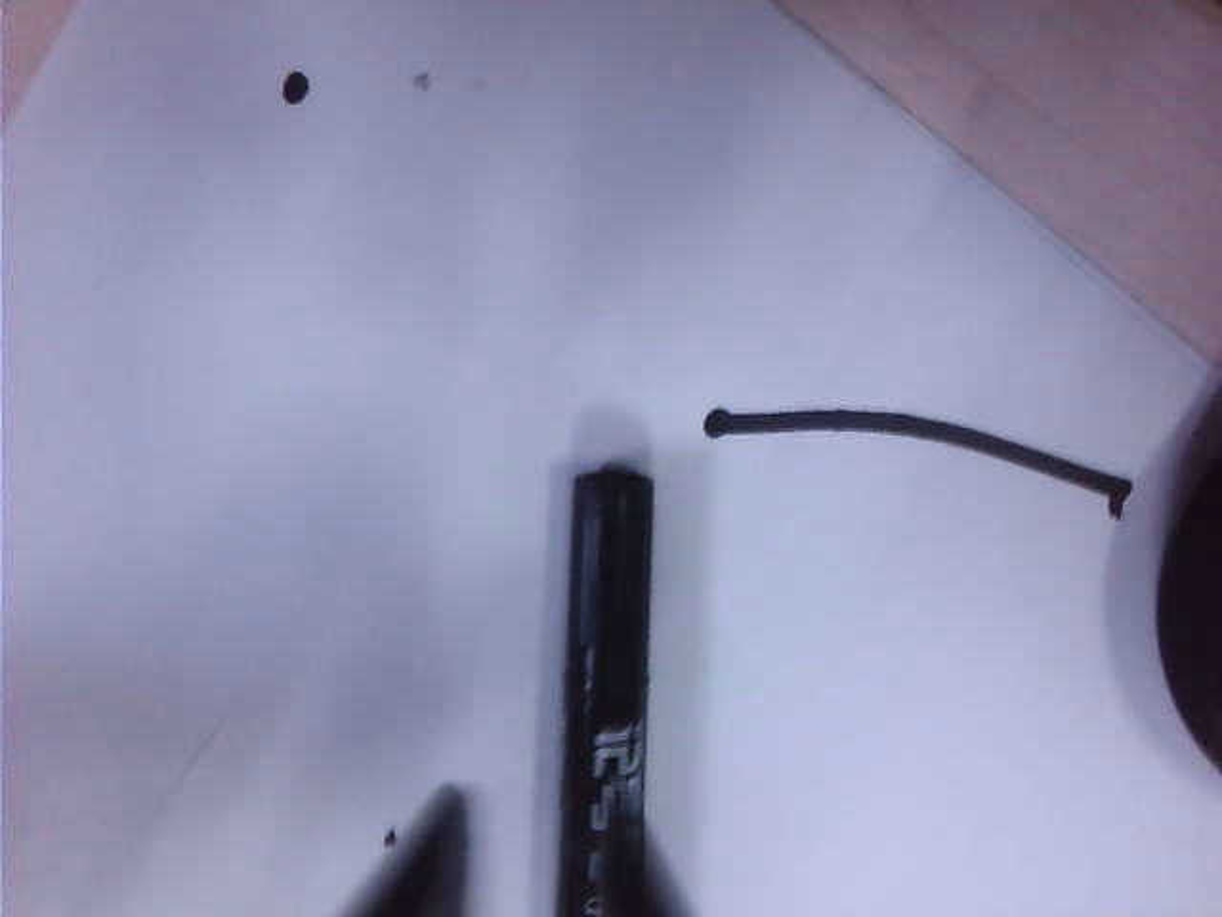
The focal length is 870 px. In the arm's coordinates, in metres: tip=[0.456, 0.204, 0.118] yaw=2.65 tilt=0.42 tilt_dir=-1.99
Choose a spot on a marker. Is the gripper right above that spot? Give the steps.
Marker: pixel (608, 688)
Spot straight below the gripper: (588, 619)
Error right in the image ≈ 0.003 m
Error up in the image ≈ -0.013 m
Image right, in the arm's axes = (cos(yaw), sin(yaw)) = (cos(2.65), sin(2.65)) = (-0.882, 0.472)
Image up, in the arm's axes = (-sin(yaw), cos(yaw)) = (-0.472, -0.882)
Move = error right × image right + error up × image up = 0.003 × (-0.882, 0.472) + (-0.013) × (-0.472, -0.882) = (0.003, 0.013) m
Goal = tip + move = (0.456, 0.204) + (0.003, 0.013) = (0.459, 0.217) m
Distance to move = √(0.003² + 0.013²) = 0.013 m
Lined up (within 0.02 m)? 0.013 < 0.02, so yes
